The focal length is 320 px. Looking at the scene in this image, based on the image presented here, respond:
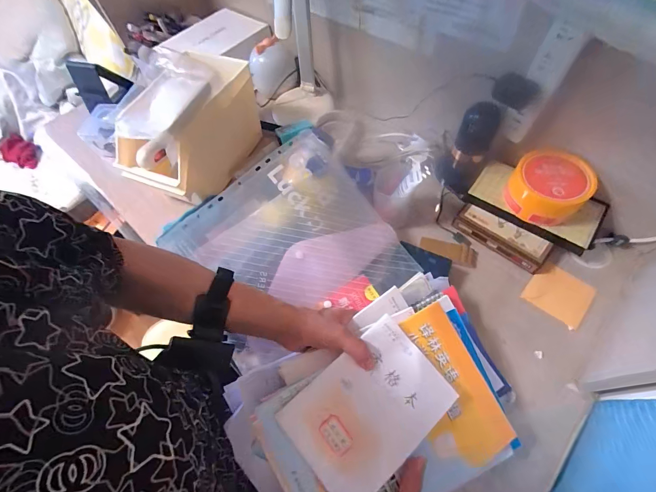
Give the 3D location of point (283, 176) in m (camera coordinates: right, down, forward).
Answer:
(-0.071, -0.111, 0.504)

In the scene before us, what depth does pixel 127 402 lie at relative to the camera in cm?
18.7

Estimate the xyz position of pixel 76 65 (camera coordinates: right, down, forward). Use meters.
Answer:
(-0.594, -0.427, 0.748)

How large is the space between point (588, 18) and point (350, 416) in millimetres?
538

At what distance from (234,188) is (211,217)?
0.191ft

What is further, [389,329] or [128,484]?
[389,329]

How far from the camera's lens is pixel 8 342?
167 mm

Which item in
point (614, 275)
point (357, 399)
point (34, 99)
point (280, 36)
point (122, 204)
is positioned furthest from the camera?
point (34, 99)

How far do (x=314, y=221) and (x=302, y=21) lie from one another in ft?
1.259

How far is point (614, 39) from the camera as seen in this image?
0.388 m

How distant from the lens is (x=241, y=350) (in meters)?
0.482

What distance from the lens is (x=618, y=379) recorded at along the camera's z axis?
38.8 cm

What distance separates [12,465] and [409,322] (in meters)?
0.354

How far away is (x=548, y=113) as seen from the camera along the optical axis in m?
0.474

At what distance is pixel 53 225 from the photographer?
236mm

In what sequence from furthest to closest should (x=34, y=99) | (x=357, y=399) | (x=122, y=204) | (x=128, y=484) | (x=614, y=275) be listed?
(x=34, y=99)
(x=122, y=204)
(x=614, y=275)
(x=357, y=399)
(x=128, y=484)

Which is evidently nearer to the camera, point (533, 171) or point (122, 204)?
point (533, 171)

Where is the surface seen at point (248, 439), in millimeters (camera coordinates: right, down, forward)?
(-100, 243, 397)

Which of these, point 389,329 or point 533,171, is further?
point 533,171

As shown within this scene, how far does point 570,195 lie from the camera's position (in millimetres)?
476

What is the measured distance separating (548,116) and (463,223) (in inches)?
7.95

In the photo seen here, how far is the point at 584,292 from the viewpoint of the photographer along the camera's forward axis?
51.2cm

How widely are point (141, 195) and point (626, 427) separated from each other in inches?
35.86
